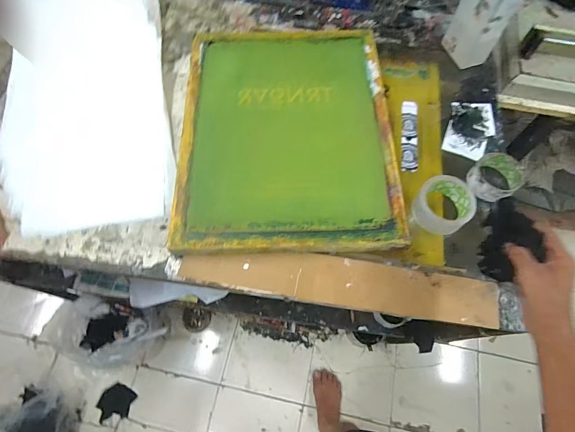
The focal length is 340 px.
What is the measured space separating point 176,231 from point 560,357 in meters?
0.540

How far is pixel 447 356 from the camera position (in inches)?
49.76

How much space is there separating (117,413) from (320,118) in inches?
46.32

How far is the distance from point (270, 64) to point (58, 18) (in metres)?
0.434

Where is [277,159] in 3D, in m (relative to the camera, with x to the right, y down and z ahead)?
(-0.019, -0.105, 0.634)

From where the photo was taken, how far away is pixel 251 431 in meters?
1.185

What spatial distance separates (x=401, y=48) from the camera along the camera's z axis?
789mm

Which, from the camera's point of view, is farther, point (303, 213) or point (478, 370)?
point (478, 370)

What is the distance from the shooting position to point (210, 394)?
48.36 inches

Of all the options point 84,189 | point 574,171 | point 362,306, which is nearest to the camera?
point 362,306

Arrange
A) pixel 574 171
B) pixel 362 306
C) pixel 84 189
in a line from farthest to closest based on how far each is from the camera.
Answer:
1. pixel 574 171
2. pixel 84 189
3. pixel 362 306

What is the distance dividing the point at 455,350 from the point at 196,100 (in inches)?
48.67

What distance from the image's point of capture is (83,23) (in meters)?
0.696

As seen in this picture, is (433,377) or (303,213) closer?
(303,213)

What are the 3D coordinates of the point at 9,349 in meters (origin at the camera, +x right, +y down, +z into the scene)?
(-0.998, 0.477, 1.288)

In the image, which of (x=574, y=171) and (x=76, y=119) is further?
(x=574, y=171)

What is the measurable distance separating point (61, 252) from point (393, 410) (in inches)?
44.34

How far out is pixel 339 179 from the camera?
2.025 feet

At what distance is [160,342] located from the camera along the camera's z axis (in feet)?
4.191

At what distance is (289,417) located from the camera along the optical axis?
1191 mm

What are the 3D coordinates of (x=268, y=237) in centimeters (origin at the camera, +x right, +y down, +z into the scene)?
(-3.1, 3.5, 57.7)

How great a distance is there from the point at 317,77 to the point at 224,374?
3.453ft

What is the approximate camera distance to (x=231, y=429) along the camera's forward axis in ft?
3.900
